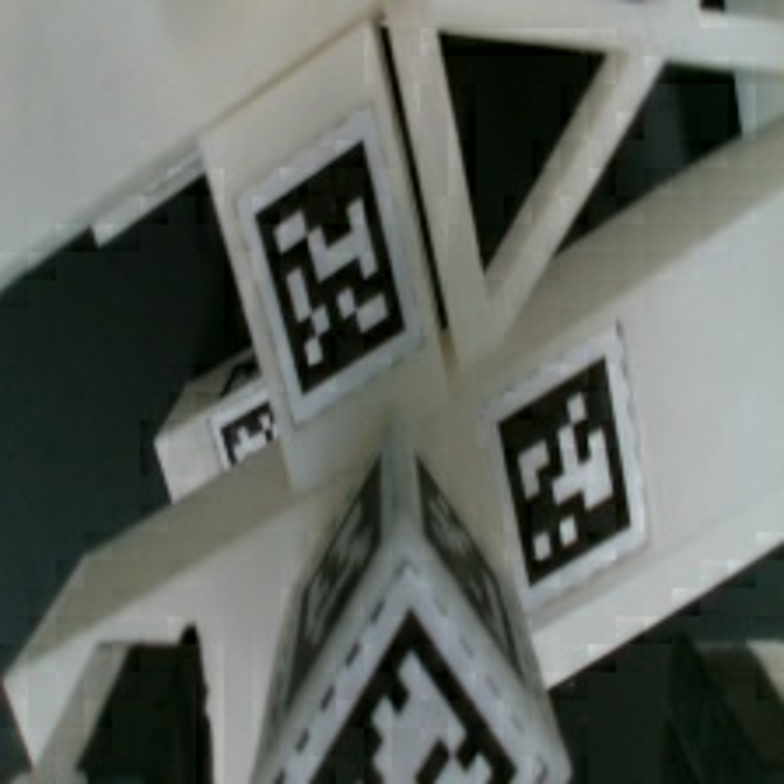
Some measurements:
[request] Suppose the wrist-camera picture is spun 180 degrees. Of the square tag near <323, 246> or the tagged block near <404, 656>, which ends up closer to the image's bottom?
[reply] the square tag
[request] If the photo is revealed on screen with an upward wipe, which of the square tag near <323, 246> or the tagged block near <404, 656> shows up first?
[reply] the tagged block
